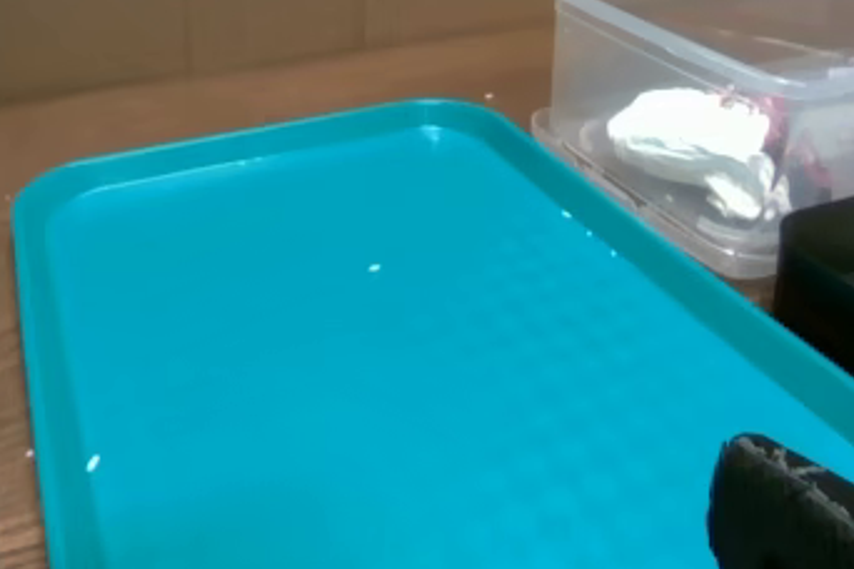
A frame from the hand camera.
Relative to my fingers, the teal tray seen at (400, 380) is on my right.
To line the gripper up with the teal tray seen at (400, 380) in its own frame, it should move 31 mm to the right and 153 mm down.
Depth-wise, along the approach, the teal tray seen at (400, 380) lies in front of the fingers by 197 mm.
